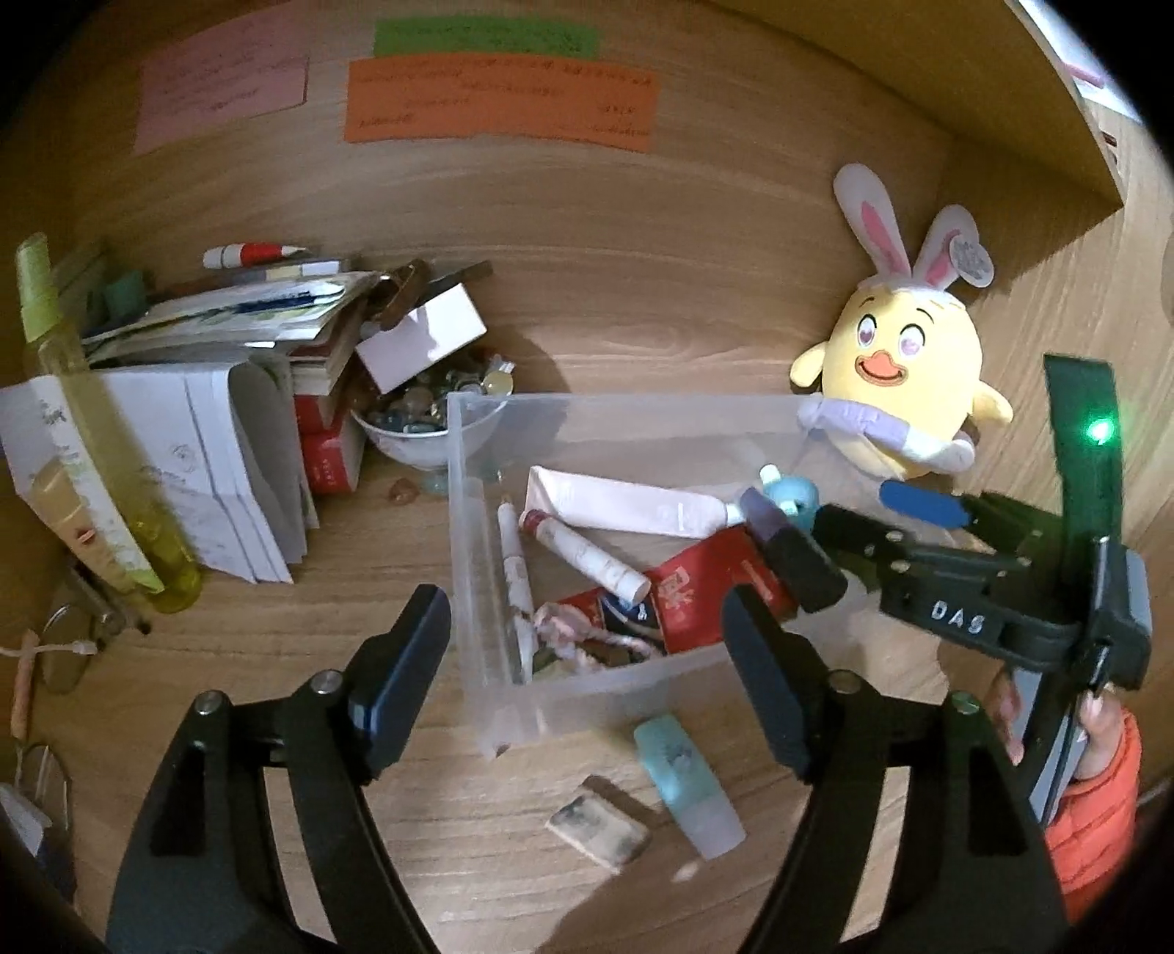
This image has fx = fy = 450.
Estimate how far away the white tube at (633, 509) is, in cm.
26.2
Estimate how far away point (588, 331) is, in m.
0.339
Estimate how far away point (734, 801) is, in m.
0.154
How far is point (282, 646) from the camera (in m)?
0.180
